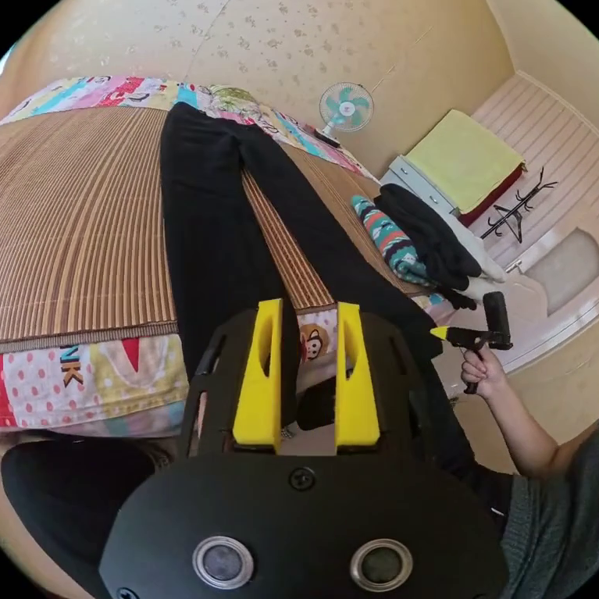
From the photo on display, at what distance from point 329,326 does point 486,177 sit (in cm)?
230.6

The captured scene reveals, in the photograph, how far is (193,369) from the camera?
0.22m

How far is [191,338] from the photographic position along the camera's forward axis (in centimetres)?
23.3

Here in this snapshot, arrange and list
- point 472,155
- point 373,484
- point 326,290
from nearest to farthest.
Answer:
point 373,484, point 326,290, point 472,155

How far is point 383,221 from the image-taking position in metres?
0.67

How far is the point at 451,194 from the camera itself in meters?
1.71

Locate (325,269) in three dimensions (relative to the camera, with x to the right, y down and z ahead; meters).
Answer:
(0.052, -0.062, 0.438)

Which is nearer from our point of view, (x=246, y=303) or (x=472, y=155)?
(x=246, y=303)

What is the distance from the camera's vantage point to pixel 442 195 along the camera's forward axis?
1.72 m

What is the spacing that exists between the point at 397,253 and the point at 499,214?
80.34 inches

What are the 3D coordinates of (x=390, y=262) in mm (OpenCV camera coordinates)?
(278, -115, 635)

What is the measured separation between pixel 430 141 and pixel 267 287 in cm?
256.5

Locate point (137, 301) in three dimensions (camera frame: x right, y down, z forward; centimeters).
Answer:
(-19.6, 0.0, 22.4)

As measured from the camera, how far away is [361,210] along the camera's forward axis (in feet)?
2.45

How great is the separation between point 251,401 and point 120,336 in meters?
0.22

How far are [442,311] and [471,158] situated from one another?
190.5 centimetres

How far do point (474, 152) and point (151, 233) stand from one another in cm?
257.1

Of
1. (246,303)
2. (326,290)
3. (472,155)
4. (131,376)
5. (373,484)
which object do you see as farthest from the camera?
(472,155)

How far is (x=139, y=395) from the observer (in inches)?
7.68

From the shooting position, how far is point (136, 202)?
0.993 ft

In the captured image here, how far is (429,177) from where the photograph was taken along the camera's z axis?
1824mm

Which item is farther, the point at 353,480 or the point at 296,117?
the point at 296,117

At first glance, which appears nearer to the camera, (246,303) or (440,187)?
(246,303)
